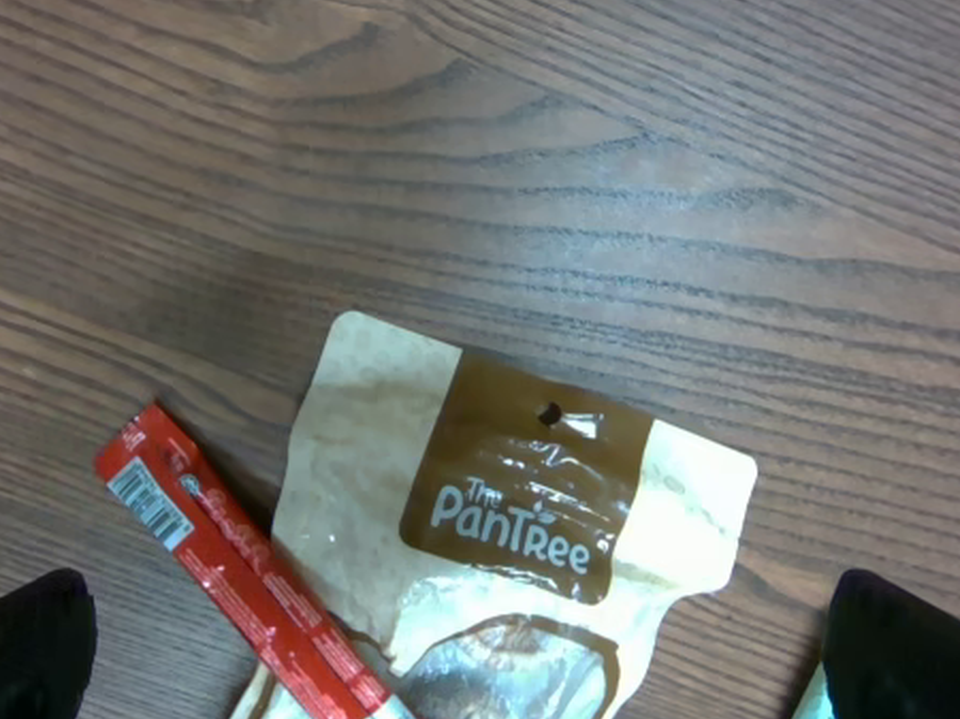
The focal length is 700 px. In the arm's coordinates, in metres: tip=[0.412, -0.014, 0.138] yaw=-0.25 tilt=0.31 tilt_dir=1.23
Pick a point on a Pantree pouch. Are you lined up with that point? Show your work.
Pantree pouch: pixel (504, 515)
Going straight down, the gripper lands at: (433, 412)
Offset right in the image ~ 0.023 m
Offset up in the image ~ -0.030 m
Image right, in the arm's axes = (cos(yaw), sin(yaw)) = (cos(-0.25), sin(-0.25)) = (0.969, -0.247)
Image up, in the arm's axes = (-sin(yaw), cos(yaw)) = (0.247, 0.969)
Move = offset right * image right + offset up * image up = 0.023 * (0.969, -0.247) + (-0.030) * (0.247, 0.969) = (0.015, -0.035) m
Goal = tip + move = (0.412, -0.014) + (0.015, -0.035) = (0.427, -0.049) m
Length of the move = sqrt(0.015**2 + (-0.035)**2) = 0.038 m
Lined up (within 0.02 m)? 0.038 >= 0.02, so no
